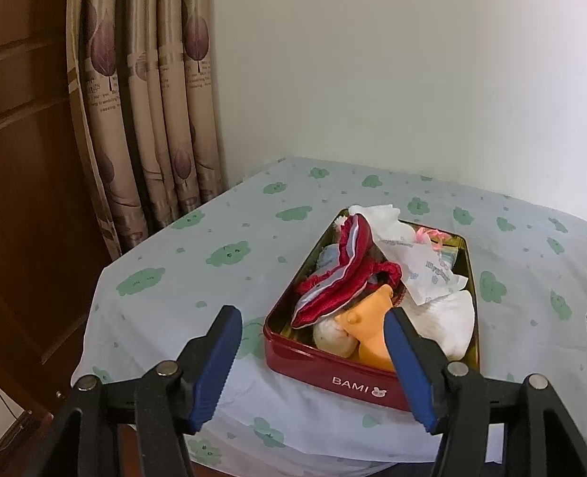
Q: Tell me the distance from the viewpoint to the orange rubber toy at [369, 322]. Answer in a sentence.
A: Measured from the camera, the orange rubber toy at [369, 322] is 21 cm away.
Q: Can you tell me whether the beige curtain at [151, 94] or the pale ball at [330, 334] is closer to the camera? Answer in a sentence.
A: When the beige curtain at [151, 94] and the pale ball at [330, 334] are compared by distance to the camera, the closer is the pale ball.
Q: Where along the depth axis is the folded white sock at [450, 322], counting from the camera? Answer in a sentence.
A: The camera sees the folded white sock at [450, 322] at a depth of 22 cm.
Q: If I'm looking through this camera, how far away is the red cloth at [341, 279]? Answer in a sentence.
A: From the lens, the red cloth at [341, 279] is about 23 cm away.
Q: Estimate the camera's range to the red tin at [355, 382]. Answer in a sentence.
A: The red tin at [355, 382] lies at roughly 19 cm from the camera.
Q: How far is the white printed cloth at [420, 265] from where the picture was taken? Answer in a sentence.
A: Seen from the camera, the white printed cloth at [420, 265] lies at a depth of 25 cm.
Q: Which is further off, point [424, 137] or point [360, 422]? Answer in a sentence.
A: Of the two, point [424, 137] and point [360, 422], the farther is point [424, 137].
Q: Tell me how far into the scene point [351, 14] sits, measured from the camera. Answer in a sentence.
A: From where the picture was taken, point [351, 14] is about 52 cm away.
